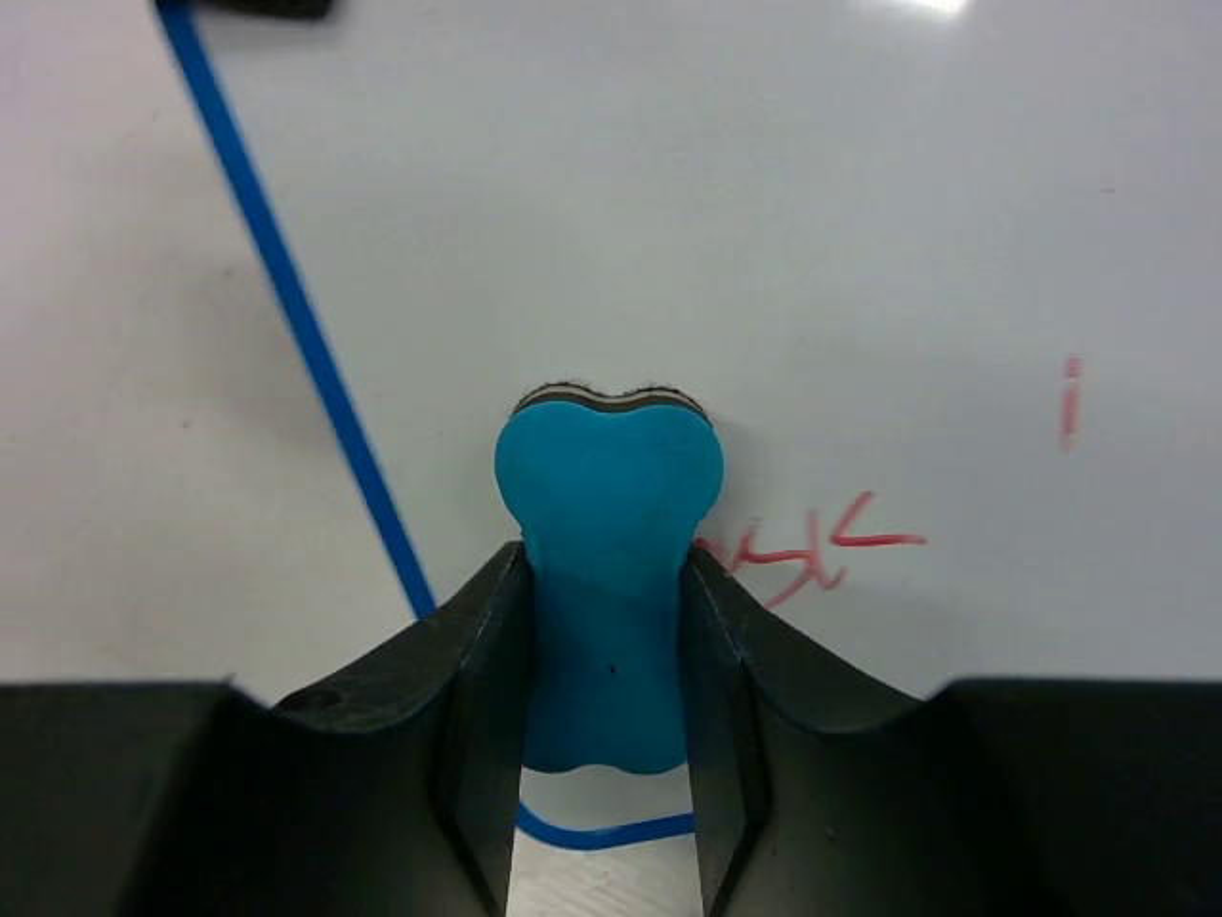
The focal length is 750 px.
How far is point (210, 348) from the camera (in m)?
0.278
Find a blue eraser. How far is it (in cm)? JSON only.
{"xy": [608, 478], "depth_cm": 12.8}
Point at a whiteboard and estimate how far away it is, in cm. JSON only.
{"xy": [858, 230], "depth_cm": 24.6}
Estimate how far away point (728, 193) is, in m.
0.260
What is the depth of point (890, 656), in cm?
20.1
